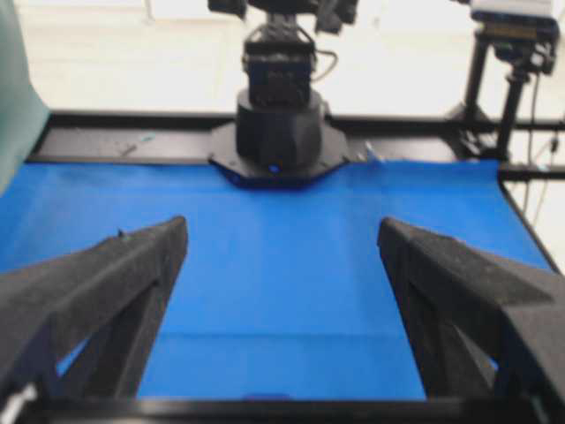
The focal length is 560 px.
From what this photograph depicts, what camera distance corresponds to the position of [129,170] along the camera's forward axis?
0.780 metres

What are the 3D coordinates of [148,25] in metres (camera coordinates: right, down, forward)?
(-0.704, -1.040, 3.183)

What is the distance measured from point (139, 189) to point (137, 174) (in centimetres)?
3.3

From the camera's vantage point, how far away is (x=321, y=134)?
31.32 inches

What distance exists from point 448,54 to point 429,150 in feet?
6.950

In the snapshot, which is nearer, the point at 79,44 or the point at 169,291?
the point at 169,291

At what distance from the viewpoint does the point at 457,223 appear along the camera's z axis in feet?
2.289

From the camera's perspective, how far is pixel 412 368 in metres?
0.510

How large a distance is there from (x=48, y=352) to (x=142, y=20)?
3428mm

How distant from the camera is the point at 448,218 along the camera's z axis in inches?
27.75

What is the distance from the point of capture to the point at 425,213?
71.4 cm

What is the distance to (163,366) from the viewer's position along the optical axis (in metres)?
0.503

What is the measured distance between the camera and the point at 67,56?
2690mm

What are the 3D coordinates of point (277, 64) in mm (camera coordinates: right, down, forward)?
(6, -185, 725)

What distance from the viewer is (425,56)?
274.3 cm

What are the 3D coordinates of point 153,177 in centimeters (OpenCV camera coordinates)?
(-16.4, -4.2, 76.9)

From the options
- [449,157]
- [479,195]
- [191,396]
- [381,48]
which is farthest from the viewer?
[381,48]

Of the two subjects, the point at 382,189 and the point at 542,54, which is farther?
the point at 382,189

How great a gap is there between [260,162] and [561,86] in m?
1.965

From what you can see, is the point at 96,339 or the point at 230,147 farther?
the point at 230,147

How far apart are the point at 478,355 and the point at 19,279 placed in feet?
0.325

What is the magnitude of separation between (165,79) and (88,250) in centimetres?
242.7

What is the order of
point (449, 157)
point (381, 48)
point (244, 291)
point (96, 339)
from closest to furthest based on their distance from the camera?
point (96, 339), point (244, 291), point (449, 157), point (381, 48)
